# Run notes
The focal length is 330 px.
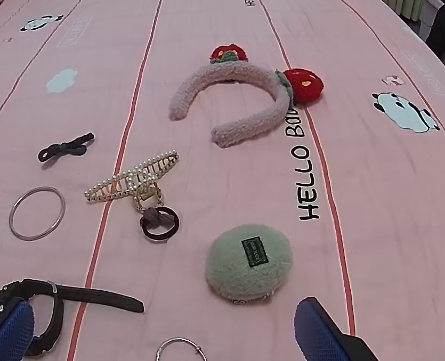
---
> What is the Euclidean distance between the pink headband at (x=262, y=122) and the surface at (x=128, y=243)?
It comes to 212mm.
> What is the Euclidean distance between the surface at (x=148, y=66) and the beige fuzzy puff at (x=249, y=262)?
About 404mm, straight-line.
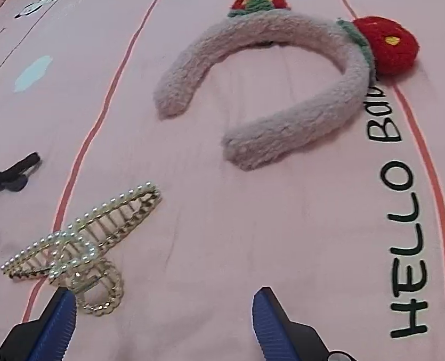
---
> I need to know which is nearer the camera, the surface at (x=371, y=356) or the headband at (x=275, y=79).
The nearer one is the surface at (x=371, y=356).
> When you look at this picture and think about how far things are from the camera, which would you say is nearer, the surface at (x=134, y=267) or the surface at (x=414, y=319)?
That's the surface at (x=414, y=319).
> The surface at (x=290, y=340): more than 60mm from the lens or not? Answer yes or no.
yes
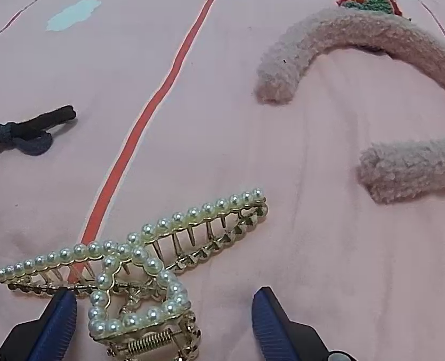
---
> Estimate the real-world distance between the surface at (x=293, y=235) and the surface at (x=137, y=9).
About 261mm apart.
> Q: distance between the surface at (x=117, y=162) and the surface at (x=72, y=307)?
They're about 75mm apart.
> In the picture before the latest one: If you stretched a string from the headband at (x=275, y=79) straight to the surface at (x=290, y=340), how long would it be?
About 210mm.
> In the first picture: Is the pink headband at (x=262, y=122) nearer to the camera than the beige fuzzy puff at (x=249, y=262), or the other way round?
Should be the beige fuzzy puff.
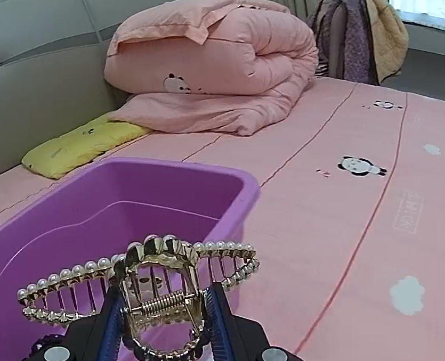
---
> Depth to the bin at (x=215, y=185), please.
About 396mm.
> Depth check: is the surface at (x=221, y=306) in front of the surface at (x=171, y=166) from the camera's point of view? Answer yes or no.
yes
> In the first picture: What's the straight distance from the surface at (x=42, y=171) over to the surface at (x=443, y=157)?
My estimate is 558mm.
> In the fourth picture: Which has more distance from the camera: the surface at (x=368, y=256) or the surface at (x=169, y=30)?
The farther one is the surface at (x=169, y=30).
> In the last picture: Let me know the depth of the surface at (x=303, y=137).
Somewhere near 949mm.
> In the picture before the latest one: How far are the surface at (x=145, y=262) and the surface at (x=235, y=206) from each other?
Just about 40mm.
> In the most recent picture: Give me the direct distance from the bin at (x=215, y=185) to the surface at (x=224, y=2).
Approximately 785mm.
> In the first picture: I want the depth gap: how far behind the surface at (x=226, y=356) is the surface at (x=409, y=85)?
276mm farther.
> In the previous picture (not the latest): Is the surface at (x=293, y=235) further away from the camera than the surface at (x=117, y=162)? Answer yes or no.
no
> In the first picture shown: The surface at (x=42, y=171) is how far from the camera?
Roughly 369mm.
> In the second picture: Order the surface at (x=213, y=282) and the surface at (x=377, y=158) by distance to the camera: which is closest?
Pretty sure it's the surface at (x=213, y=282).
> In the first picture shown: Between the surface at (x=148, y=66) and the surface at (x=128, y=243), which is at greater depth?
Looks like the surface at (x=148, y=66).
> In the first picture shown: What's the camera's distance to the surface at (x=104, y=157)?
383mm from the camera.
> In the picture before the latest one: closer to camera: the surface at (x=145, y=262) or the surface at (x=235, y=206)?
Should be the surface at (x=145, y=262).
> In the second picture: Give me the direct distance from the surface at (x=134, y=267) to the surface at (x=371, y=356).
Around 136mm.
